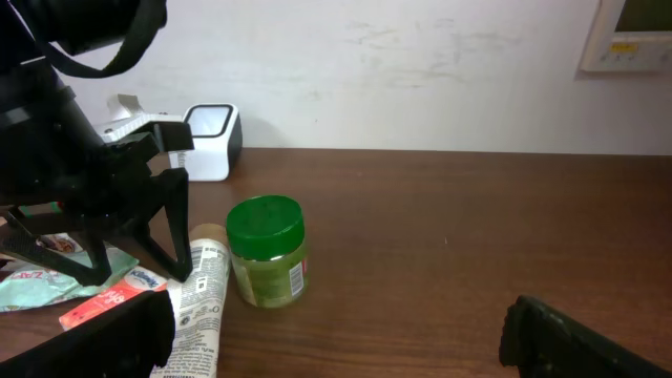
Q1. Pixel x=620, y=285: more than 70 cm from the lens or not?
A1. nope

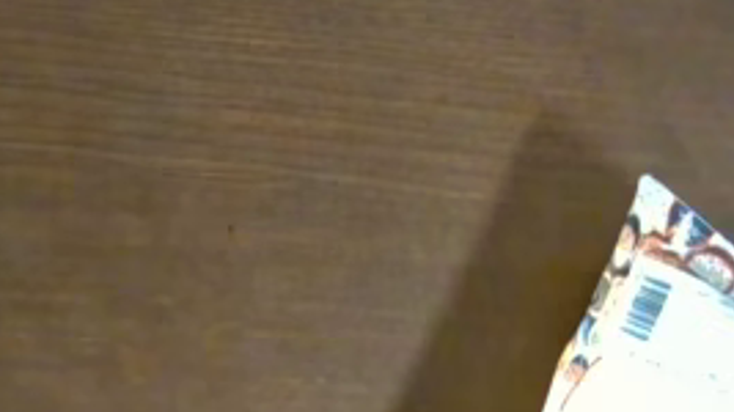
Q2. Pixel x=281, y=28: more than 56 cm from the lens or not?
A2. nope

